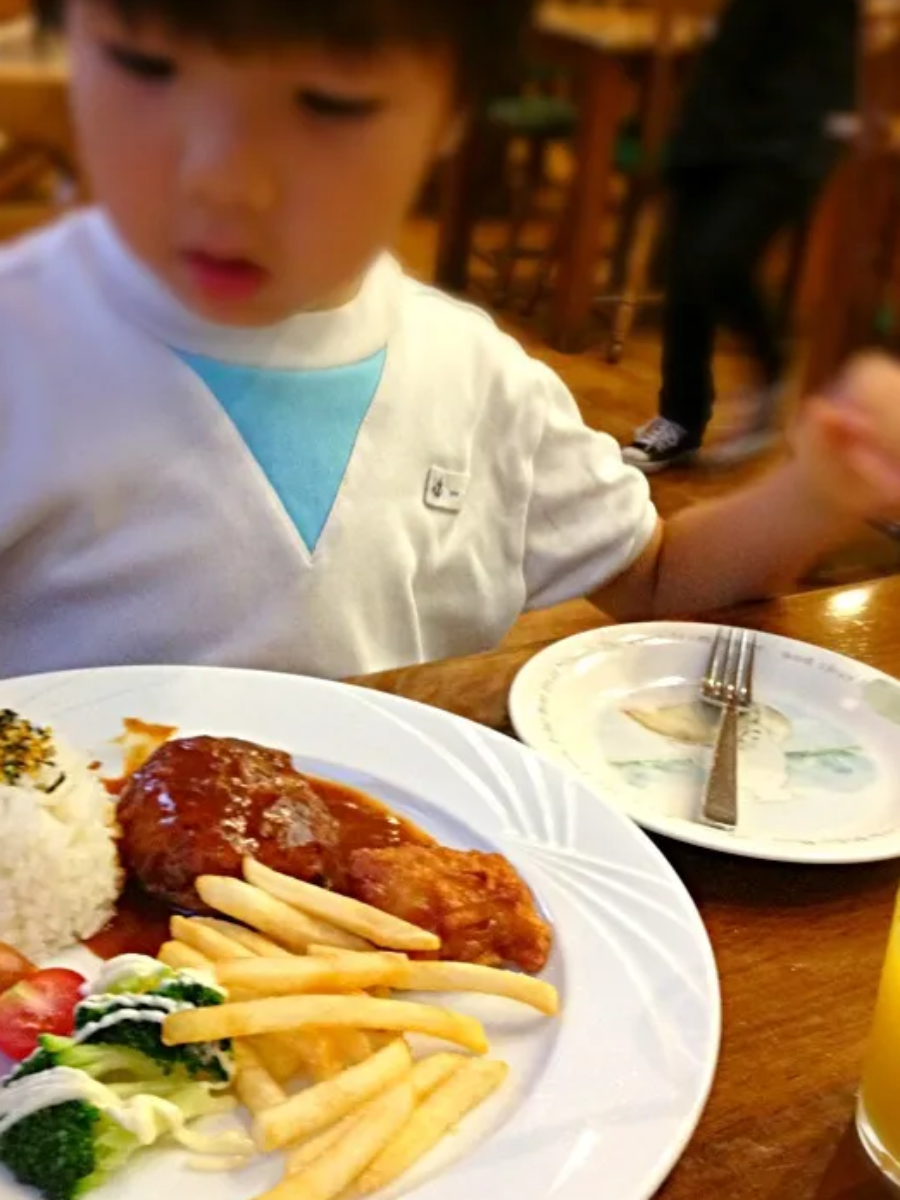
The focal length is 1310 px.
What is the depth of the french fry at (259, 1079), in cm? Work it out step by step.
Endpoints: (233, 1043), (278, 1104)
True size ≈ 2.5 cm
Size in pixels = √((278 − 233)² + (1104 − 1043)²) = 76 px
Distance from the camera = focal length × true size ÷ size in pixels = 1310 × 2.5 ÷ 76 = 43.1 cm
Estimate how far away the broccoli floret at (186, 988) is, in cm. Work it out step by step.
Endpoints: (156, 988), (226, 996)
True size ≈ 2.4 cm
Size in pixels = √((226 − 156)² + (996 − 988)²) = 70 px
Distance from the camera = focal length × true size ÷ size in pixels = 1310 × 2.4 ÷ 70 = 44.9 cm
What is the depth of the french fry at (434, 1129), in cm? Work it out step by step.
Endpoints: (353, 1195), (499, 1060)
True size ≈ 6.5 cm
Size in pixels = √((499 − 353)² + (1195 − 1060)²) = 199 px
Distance from the camera = focal length × true size ÷ size in pixels = 1310 × 6.5 ÷ 199 = 42.8 cm
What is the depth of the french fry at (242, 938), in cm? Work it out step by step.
Endpoints: (192, 919), (292, 954)
True size ≈ 4.1 cm
Size in pixels = √((292 − 192)² + (954 − 919)²) = 106 px
Distance from the camera = focal length × true size ÷ size in pixels = 1310 × 4.1 ÷ 106 = 50.7 cm
